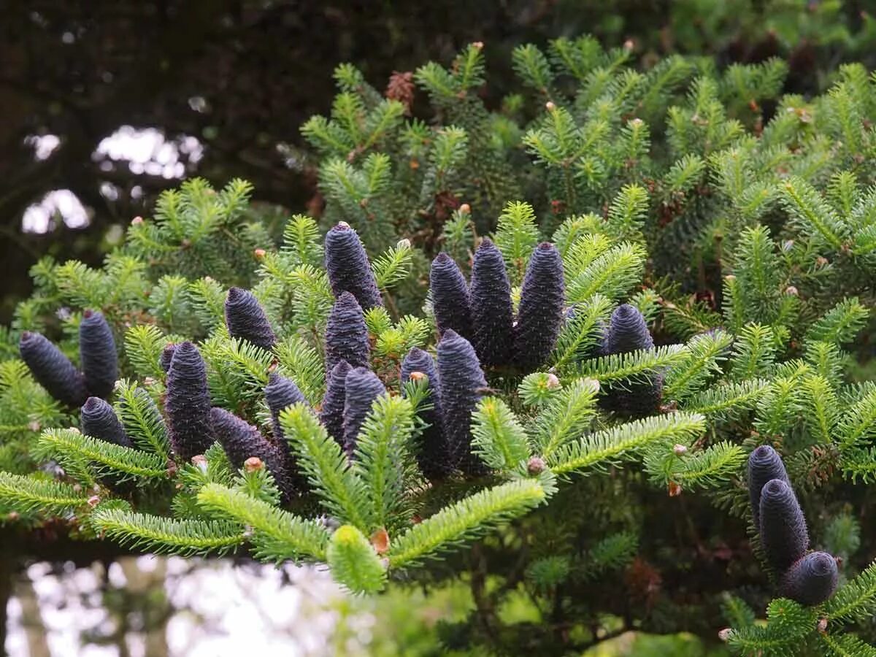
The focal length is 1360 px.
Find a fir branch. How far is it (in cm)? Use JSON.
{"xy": [167, 533], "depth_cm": 67.0}
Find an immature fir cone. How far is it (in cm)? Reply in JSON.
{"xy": [459, 398], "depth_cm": 66.1}
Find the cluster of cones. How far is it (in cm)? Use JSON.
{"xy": [787, 533], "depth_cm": 72.4}
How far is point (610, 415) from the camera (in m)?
0.763
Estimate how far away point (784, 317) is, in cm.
85.1
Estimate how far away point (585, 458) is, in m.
0.651
